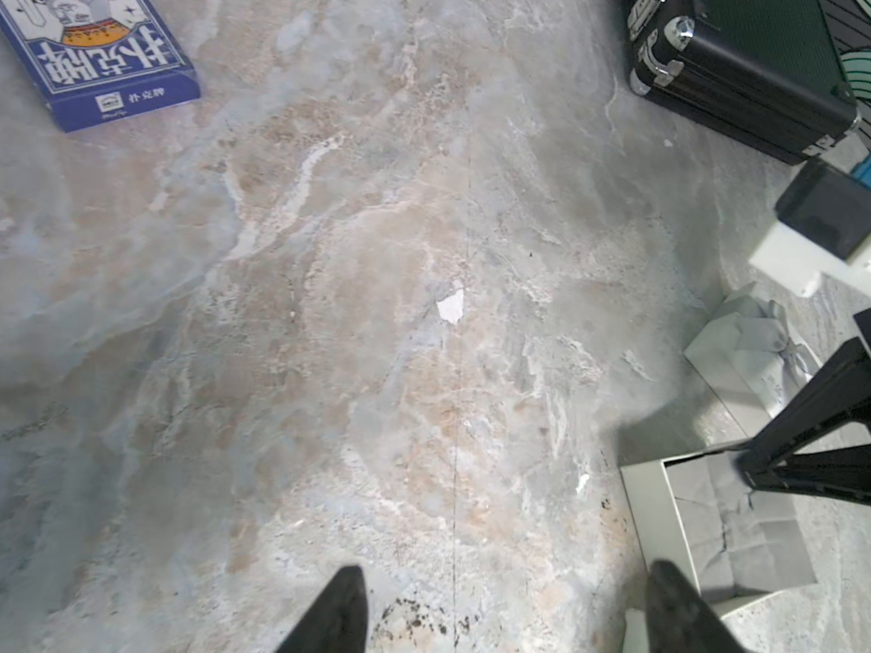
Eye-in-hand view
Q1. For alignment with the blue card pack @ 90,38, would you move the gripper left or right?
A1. Left

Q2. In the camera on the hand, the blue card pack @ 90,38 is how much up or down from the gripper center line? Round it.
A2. Up by 0.09 metres

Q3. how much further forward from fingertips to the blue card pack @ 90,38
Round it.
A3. 0.18 metres

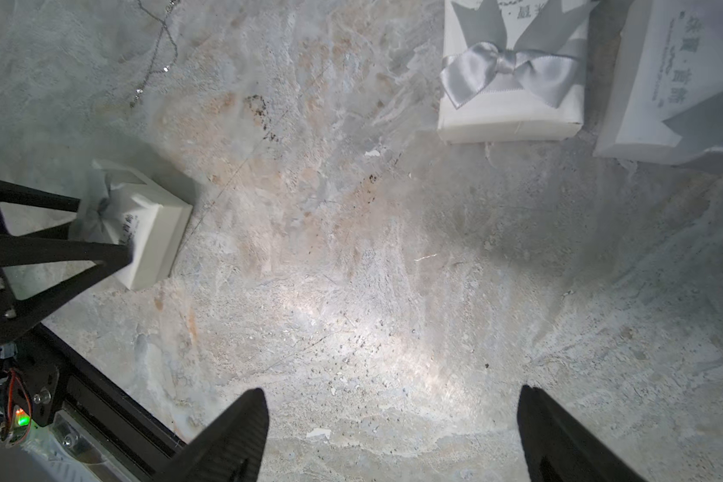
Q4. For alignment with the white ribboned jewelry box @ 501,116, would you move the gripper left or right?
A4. Right

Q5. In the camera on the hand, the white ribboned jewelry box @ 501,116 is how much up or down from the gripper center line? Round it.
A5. Up by 0.07 metres

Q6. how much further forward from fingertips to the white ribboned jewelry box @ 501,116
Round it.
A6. 0.10 metres

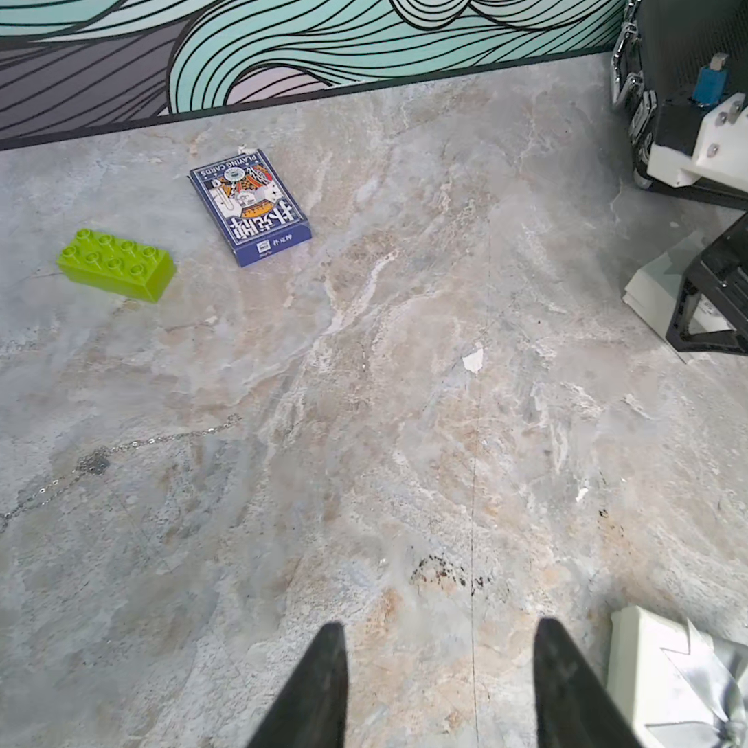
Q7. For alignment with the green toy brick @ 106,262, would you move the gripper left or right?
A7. Left

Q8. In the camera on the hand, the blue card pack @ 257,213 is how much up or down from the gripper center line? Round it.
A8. Up by 0.03 metres

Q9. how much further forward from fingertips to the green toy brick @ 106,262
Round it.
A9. 0.25 metres

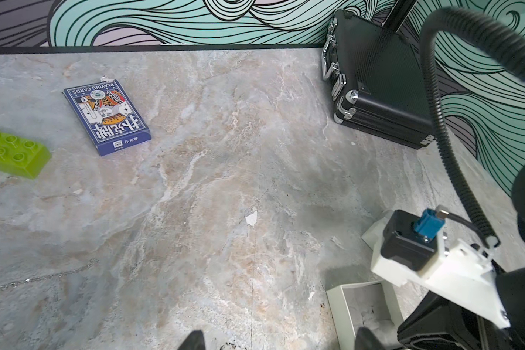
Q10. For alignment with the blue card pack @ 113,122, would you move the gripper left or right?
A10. Left

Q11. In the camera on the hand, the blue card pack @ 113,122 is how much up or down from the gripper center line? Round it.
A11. Up by 0.03 metres

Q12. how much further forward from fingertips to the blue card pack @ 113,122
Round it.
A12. 0.24 metres

